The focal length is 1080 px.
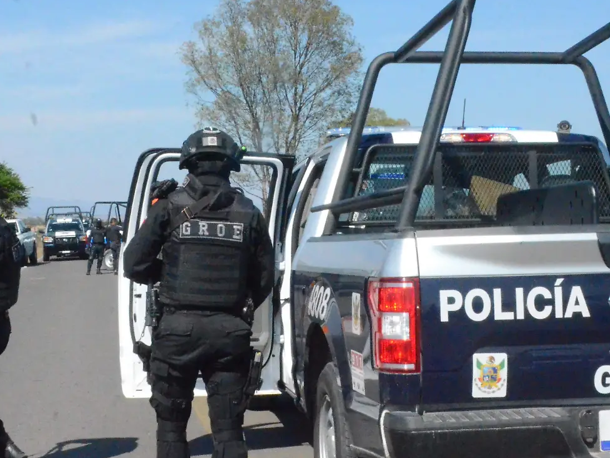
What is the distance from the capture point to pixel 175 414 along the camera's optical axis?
16.7ft

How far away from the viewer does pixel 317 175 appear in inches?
277

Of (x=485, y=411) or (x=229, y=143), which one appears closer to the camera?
(x=485, y=411)

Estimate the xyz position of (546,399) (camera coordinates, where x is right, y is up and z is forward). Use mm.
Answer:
(958, -676, 4310)

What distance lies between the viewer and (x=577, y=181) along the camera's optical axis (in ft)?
21.7

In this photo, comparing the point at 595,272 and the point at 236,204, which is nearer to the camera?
the point at 595,272

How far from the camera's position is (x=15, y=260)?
6446 mm

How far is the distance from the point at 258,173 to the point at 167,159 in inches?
406

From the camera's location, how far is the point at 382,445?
431cm

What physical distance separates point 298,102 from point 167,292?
91.0 ft

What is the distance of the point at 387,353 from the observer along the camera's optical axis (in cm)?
427

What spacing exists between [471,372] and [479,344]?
0.38 ft

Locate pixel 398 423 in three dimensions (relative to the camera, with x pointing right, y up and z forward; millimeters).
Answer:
(361, -750, 4202)

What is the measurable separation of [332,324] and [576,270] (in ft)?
4.07

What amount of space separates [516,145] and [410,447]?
2.78 meters

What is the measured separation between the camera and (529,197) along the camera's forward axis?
235 inches

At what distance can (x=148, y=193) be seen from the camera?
714 centimetres

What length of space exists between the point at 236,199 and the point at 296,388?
1436mm

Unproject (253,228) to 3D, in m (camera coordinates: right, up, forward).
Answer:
(-0.25, 0.00, 5.20)

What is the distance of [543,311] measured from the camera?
425 centimetres

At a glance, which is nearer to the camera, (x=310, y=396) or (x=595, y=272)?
(x=595, y=272)
